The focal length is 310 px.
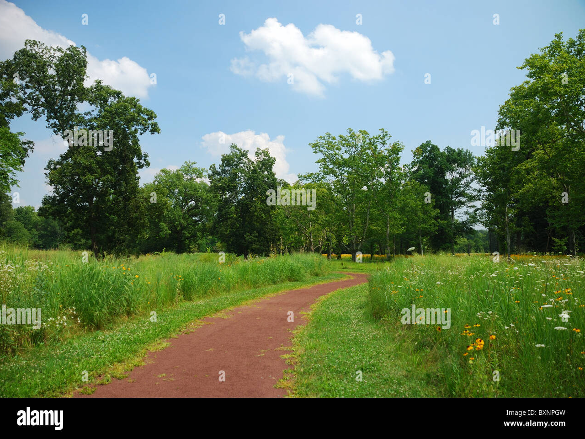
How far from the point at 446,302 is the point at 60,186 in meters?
30.4

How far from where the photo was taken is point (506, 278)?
6759 mm

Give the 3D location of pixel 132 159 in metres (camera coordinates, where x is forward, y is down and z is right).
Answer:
(29.62, -5.69, -15.17)

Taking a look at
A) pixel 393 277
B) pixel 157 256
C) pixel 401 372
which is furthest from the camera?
pixel 157 256

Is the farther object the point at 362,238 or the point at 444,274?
the point at 362,238

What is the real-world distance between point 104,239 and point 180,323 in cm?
2636

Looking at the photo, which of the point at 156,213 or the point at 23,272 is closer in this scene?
the point at 23,272

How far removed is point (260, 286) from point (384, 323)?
9122 millimetres

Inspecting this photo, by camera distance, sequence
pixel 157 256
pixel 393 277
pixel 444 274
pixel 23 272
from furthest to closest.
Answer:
pixel 157 256, pixel 393 277, pixel 444 274, pixel 23 272

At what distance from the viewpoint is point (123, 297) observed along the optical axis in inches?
331

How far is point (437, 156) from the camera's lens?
175 ft

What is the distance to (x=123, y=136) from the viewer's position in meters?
28.6

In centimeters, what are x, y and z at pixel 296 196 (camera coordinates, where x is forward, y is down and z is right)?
(3935, -284, 48)

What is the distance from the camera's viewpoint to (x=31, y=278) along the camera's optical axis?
6958mm

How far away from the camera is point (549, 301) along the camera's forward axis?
4.95 metres

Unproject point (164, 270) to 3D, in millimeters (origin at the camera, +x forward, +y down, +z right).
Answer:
(11619, 1875, -4744)

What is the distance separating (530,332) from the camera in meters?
4.33

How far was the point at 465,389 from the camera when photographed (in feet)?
12.7

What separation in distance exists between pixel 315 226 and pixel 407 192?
1591cm

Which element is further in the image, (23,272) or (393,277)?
(393,277)

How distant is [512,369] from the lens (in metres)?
4.00

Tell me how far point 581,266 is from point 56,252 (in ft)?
50.1
